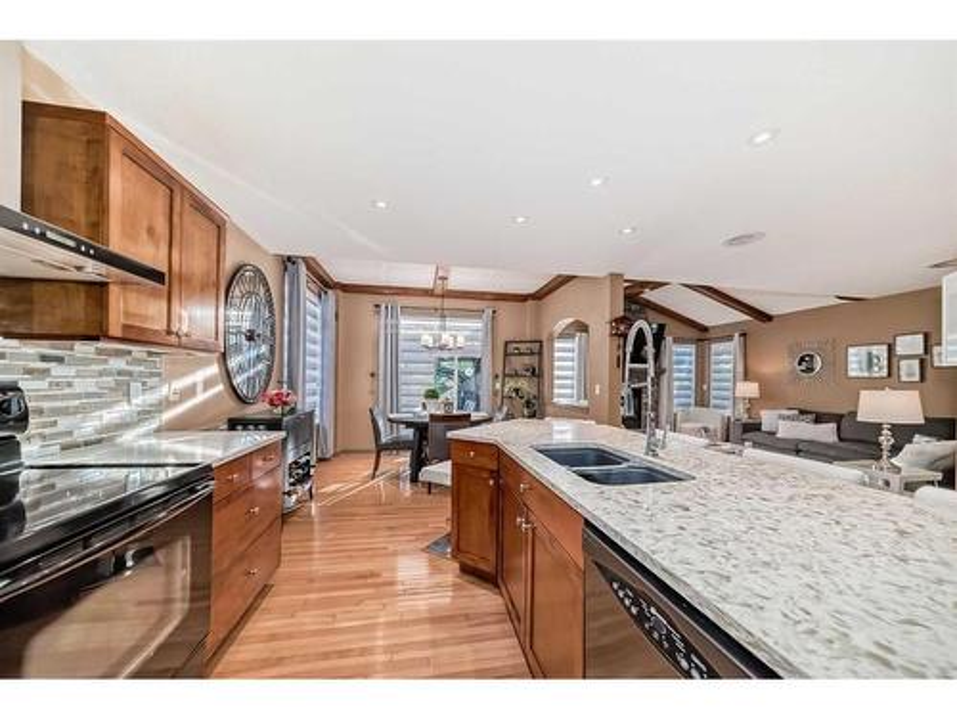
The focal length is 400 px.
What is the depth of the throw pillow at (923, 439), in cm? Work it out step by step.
Opposite edges: (912, 439), (938, 439)
True span: about 28.2 cm
Apparent span = 938 - 912 = 26 px
Distance from the camera = focal length * true span / apparent span = 400 * 28.2 / 26 = 433.8 cm
